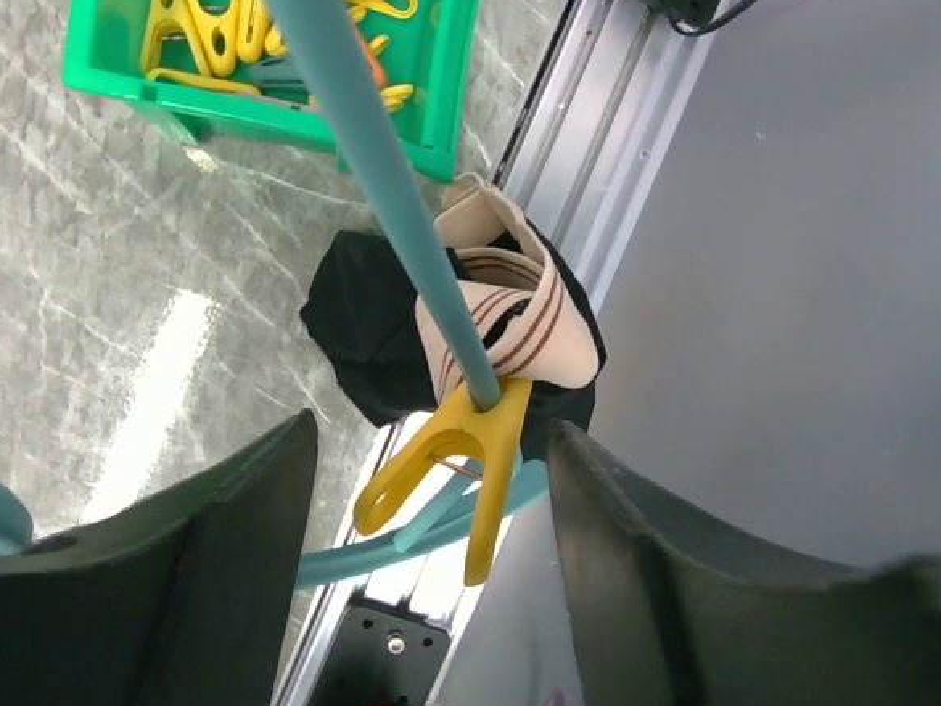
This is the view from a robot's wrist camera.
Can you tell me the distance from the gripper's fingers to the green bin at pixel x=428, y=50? The gap is 10.4 inches.
